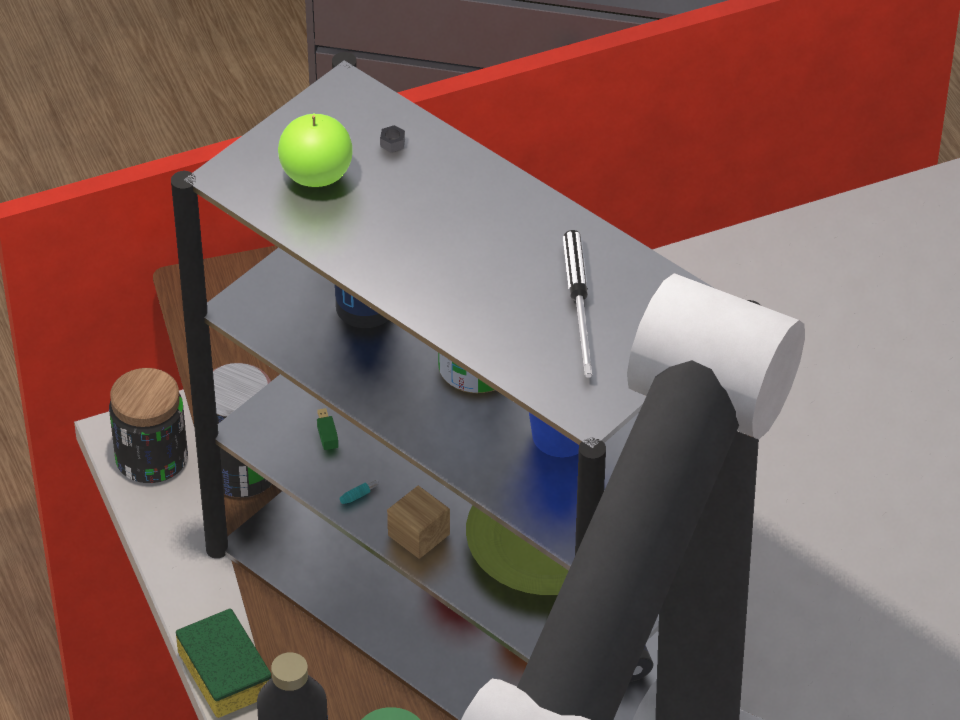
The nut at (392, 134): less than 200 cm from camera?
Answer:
no
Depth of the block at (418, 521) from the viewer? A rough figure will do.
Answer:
~279 cm
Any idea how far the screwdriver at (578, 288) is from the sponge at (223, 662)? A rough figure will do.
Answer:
~55 cm
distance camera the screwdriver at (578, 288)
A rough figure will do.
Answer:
~257 cm
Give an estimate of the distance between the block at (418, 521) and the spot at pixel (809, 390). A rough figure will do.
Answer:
~53 cm
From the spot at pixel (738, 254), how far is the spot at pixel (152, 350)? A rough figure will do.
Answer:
~61 cm
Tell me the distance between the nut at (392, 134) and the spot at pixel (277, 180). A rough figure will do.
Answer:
~11 cm
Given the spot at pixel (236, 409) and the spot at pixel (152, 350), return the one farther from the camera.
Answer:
the spot at pixel (152, 350)
